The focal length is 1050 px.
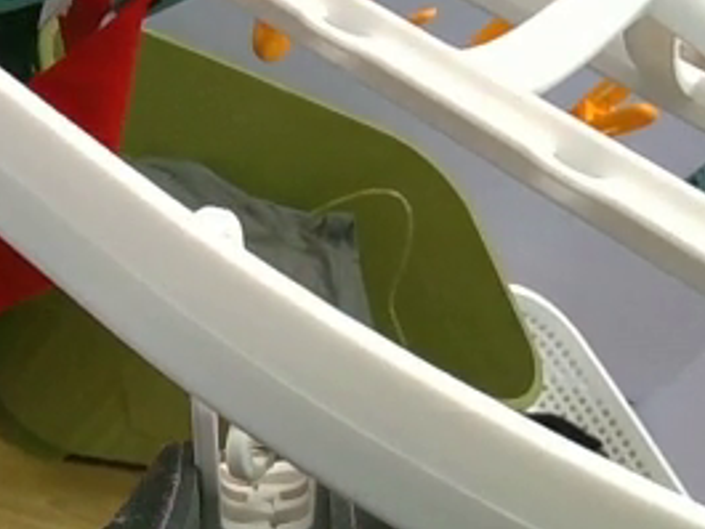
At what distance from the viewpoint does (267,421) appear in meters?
0.110

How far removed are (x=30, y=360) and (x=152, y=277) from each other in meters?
0.511

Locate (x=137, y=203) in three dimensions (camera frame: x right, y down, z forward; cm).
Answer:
(-2.4, -0.7, 11.8)

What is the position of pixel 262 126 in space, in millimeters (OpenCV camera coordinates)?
(-70, -105, 811)

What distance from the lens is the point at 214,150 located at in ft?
2.653

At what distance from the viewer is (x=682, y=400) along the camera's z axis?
1198 millimetres

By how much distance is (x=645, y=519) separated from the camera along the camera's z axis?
101 millimetres

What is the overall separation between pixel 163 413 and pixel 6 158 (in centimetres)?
50.4

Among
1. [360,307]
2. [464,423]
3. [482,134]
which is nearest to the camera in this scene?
[464,423]

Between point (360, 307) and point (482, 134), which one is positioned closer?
point (482, 134)

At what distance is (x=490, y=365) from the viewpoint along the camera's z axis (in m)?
0.791

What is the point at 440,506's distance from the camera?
10.2 centimetres

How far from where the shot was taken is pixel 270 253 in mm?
796

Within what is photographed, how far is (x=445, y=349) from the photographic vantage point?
2.744 ft

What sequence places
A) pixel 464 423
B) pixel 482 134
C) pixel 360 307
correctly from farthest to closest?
pixel 360 307 → pixel 482 134 → pixel 464 423

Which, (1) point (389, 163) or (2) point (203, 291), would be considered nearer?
(2) point (203, 291)

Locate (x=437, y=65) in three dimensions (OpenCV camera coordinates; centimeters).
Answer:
(1.7, -3.9, 20.9)

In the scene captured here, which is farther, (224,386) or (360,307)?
(360,307)

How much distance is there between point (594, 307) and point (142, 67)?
0.575 metres

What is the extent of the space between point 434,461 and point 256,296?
0.026m

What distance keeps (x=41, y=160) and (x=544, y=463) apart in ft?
0.217

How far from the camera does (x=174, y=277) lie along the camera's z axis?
116 millimetres

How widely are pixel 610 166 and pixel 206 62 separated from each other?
591 millimetres
